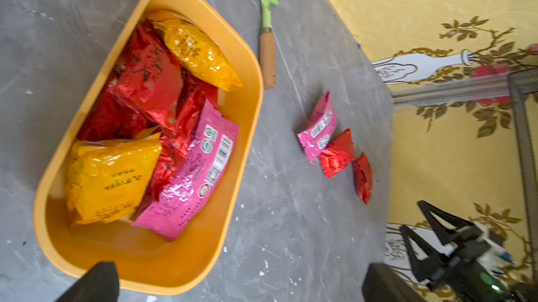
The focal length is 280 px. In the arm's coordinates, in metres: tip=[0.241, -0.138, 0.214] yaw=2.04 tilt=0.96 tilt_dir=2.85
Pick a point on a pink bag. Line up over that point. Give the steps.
Pink bag: pixel (167, 214)
Where the gripper would land: (79, 218)
Offset right in the picture ≈ 0.082 m
Offset up in the picture ≈ -0.008 m
Picture right, in the arm's axes = (cos(yaw), sin(yaw)) = (cos(2.04), sin(2.04)) = (-0.452, 0.892)
Picture up, in the arm's axes = (-sin(yaw), cos(yaw)) = (-0.892, -0.452)
Move = offset right * picture right + offset up * picture up = 0.082 * (-0.452, 0.892) + (-0.008) * (-0.892, -0.452) = (-0.030, 0.077) m
New position = tip + move = (0.241, -0.138) + (-0.030, 0.077) = (0.211, -0.061) m
Distance to move = sqrt((-0.030)^2 + 0.077^2) = 0.083 m
Lined up before the move (within 0.02 m)? 0.083 >= 0.02, so no
